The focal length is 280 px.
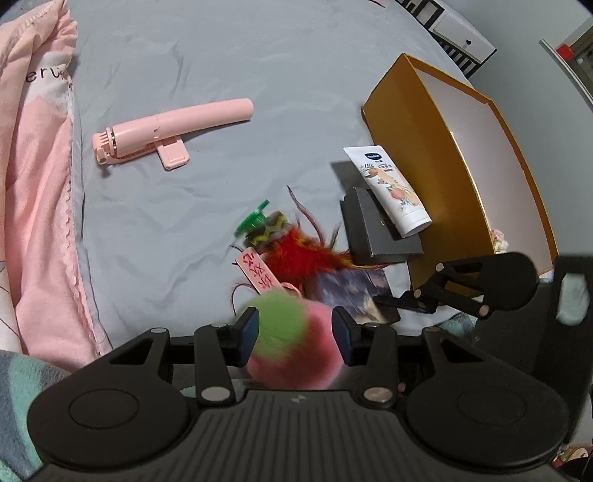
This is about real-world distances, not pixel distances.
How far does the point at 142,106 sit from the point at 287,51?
0.848ft

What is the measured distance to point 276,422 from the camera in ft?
0.167

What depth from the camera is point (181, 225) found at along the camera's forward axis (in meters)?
0.240

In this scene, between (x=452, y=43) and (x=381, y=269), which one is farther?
(x=452, y=43)

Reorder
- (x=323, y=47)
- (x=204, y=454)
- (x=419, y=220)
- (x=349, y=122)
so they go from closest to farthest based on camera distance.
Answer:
(x=204, y=454) < (x=419, y=220) < (x=349, y=122) < (x=323, y=47)

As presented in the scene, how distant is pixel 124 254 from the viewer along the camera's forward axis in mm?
212

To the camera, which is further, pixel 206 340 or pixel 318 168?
pixel 318 168

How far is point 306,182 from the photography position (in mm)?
298

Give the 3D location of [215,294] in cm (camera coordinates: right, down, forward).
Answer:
(-7.1, 4.0, 23.2)

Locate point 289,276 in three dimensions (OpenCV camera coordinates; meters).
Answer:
(-0.007, 0.026, 0.258)

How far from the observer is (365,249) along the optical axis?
25.9cm

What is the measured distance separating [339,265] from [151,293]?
0.593ft

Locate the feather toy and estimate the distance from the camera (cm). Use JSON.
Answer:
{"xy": [296, 248], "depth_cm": 26.2}

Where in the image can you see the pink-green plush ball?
(292, 337)

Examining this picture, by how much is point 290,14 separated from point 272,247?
0.538 meters

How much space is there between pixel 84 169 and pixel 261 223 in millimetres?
198

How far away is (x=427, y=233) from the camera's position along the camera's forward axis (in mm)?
277

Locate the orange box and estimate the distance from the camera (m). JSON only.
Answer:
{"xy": [407, 129], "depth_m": 0.287}

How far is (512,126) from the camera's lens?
1.048 m

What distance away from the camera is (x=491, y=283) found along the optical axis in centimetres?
17.7
